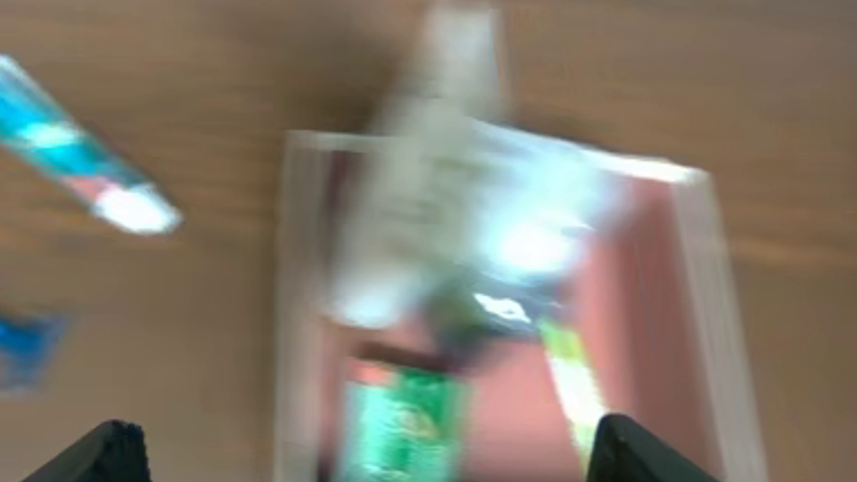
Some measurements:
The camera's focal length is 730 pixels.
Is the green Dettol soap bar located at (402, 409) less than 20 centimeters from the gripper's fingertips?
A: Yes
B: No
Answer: B
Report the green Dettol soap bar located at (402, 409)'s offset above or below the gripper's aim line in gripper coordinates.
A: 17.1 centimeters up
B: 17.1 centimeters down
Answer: B
